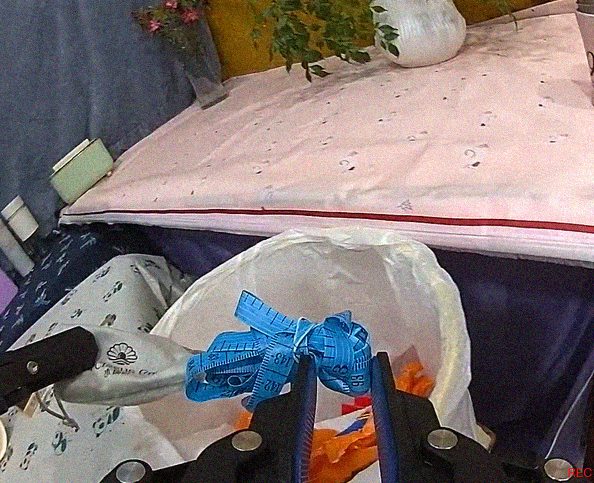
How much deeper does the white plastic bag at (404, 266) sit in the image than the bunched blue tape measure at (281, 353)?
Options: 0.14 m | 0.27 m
0.14 m

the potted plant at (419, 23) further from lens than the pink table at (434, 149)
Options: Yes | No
Yes

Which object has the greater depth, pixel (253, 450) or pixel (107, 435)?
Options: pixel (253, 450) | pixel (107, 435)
pixel (107, 435)

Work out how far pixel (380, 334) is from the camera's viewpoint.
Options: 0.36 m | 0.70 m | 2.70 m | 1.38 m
0.36 m

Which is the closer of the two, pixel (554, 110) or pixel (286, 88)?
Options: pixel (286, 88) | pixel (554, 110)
pixel (554, 110)

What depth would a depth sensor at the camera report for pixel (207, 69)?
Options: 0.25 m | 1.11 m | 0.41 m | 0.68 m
1.11 m

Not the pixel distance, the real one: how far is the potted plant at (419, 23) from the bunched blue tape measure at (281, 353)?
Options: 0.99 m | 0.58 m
0.58 m

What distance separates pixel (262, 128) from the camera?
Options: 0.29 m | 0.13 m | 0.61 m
0.61 m

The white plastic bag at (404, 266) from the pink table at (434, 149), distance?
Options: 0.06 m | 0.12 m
0.12 m

